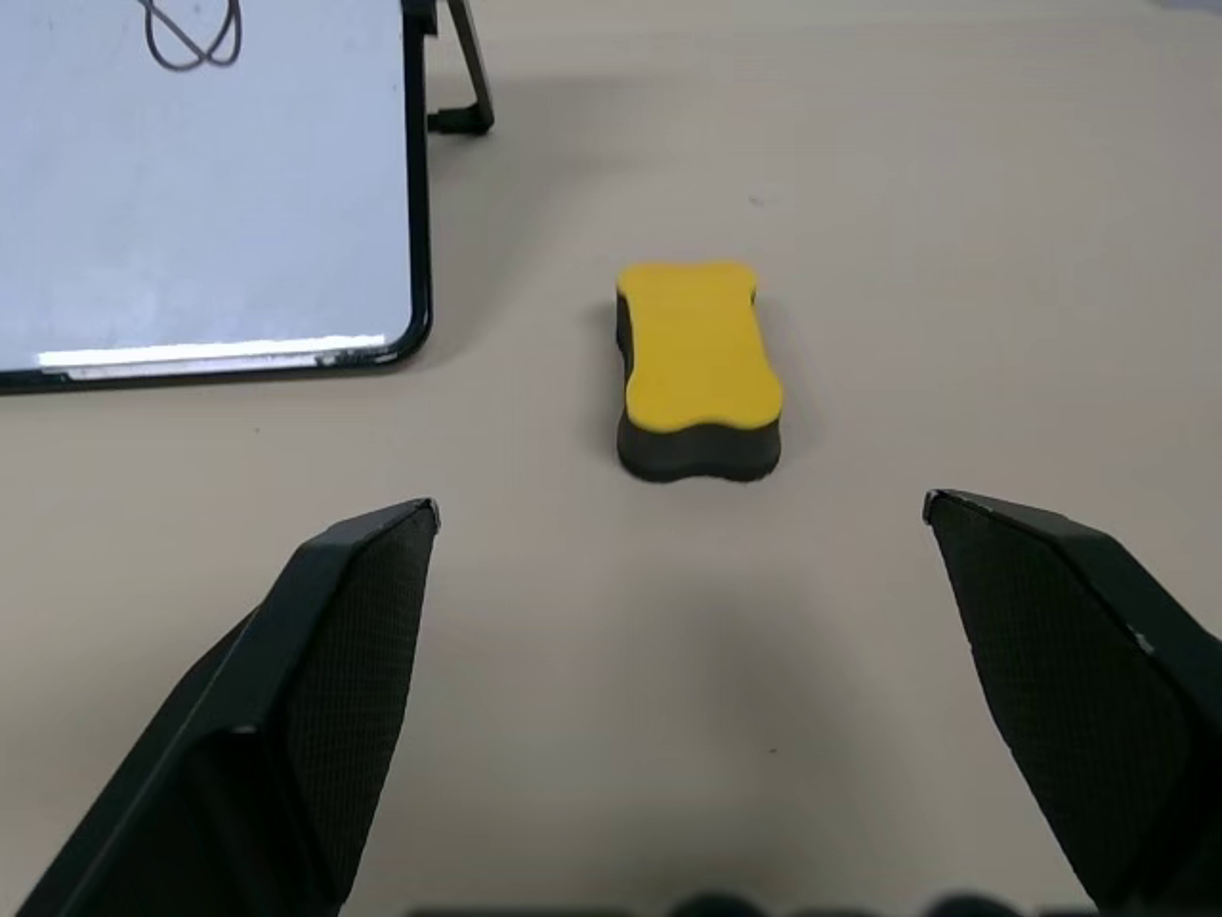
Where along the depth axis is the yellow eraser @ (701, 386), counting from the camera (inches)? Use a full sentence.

Measured from the camera, the yellow eraser @ (701, 386) is 7.1 inches away.

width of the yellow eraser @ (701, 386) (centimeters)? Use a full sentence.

The breadth of the yellow eraser @ (701, 386) is about 3.6 centimeters.

